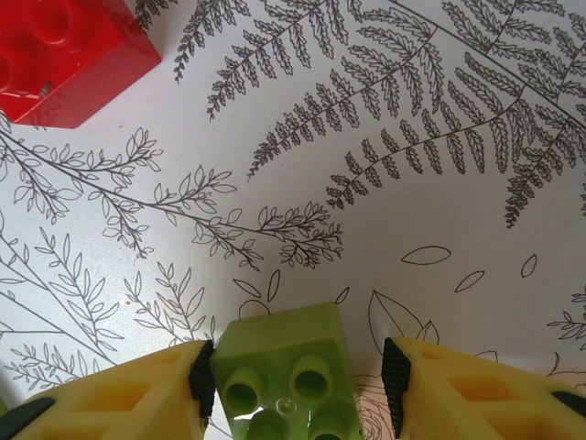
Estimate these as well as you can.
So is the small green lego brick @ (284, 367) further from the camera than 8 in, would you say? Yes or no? no
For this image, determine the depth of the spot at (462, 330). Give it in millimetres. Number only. 97
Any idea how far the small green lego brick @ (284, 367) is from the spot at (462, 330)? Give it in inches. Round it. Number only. 2
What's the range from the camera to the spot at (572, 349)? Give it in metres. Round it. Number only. 0.10
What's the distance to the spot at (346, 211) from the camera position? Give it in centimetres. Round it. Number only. 9
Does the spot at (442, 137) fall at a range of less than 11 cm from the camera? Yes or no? yes
